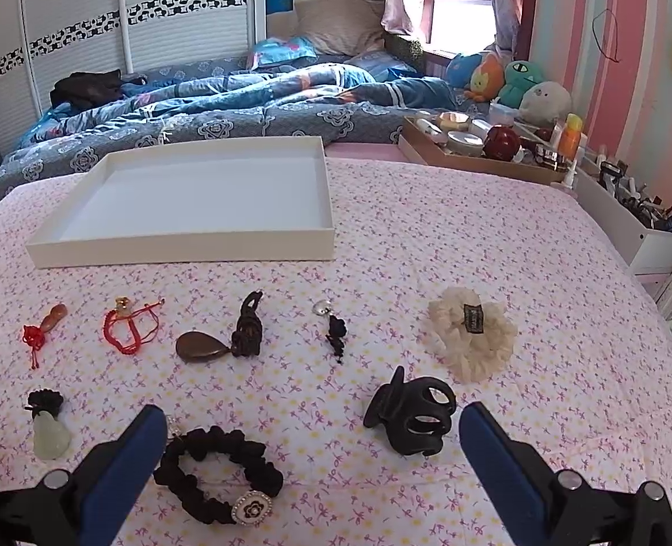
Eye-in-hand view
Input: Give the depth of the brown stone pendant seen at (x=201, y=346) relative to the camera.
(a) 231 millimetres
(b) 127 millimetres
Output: a
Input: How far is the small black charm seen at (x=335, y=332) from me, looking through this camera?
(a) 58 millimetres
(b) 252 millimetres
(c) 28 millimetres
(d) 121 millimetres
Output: b
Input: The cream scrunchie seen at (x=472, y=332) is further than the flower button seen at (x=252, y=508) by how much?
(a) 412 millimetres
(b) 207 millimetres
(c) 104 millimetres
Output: c
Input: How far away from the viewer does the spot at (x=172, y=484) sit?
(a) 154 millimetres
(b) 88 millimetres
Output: a
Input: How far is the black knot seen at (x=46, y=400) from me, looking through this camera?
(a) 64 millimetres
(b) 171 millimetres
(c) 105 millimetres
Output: b
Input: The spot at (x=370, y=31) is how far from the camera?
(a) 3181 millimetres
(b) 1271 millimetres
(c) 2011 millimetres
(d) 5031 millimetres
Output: c
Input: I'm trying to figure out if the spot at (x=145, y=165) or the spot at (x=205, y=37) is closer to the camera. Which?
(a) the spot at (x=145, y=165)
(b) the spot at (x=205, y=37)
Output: a
